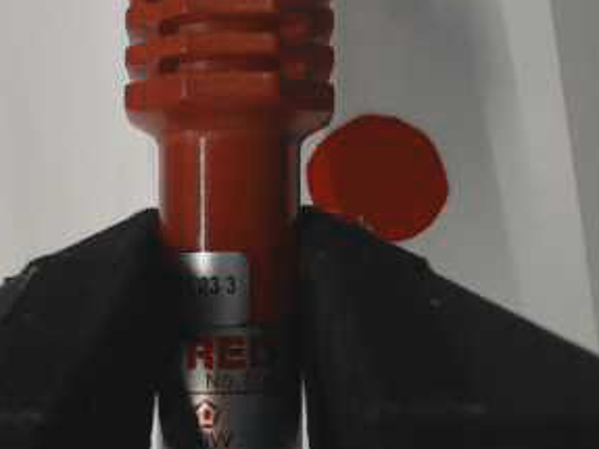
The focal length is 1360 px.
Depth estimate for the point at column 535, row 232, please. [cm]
19.3 cm

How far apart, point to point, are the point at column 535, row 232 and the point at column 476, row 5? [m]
0.033 m

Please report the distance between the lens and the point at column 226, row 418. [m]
0.148 m

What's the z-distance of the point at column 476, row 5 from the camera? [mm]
193 mm

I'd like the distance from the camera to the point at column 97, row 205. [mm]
213 mm

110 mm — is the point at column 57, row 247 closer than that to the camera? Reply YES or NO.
NO

